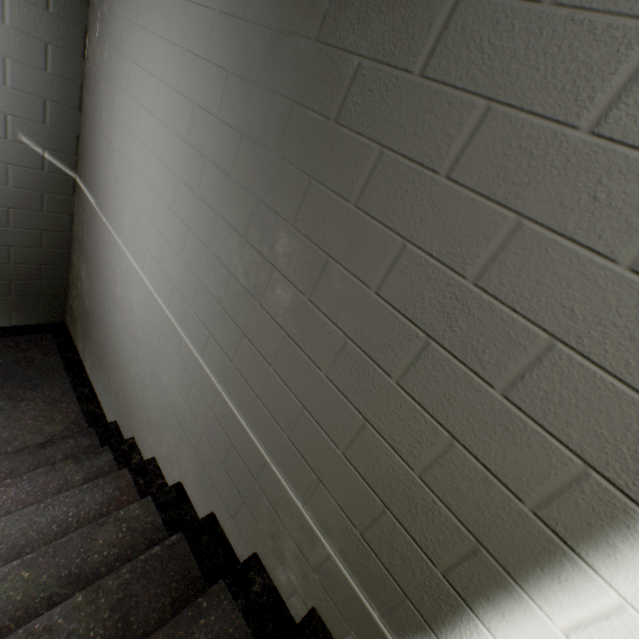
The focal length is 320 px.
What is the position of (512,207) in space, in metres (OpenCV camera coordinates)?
(0.41, -0.24, 0.68)

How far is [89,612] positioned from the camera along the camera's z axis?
1.19 metres

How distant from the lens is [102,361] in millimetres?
2625

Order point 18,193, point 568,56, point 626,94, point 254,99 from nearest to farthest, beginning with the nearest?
point 626,94, point 568,56, point 254,99, point 18,193

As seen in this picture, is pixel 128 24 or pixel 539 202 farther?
pixel 128 24

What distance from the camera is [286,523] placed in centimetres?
127

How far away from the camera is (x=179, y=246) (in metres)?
1.62

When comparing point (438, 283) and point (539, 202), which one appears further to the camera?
point (438, 283)

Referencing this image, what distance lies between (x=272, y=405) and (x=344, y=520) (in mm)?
470

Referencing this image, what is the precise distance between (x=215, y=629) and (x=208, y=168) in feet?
5.93

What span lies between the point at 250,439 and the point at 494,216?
3.99ft

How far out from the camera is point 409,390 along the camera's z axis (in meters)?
0.87

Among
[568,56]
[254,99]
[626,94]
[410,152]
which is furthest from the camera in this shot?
[254,99]

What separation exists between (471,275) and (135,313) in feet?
6.71

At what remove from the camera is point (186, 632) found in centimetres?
113

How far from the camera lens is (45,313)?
122 inches

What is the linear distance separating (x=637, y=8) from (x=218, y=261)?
1.34m

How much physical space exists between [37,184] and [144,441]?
2.14m

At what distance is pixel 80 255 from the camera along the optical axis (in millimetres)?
2740

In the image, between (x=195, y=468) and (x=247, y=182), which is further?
(x=195, y=468)

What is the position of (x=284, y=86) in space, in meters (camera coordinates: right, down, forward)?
(-0.12, -0.77, 1.06)

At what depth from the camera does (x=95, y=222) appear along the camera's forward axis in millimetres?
2410

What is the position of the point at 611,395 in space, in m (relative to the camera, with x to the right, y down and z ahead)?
(0.55, 0.14, 0.60)
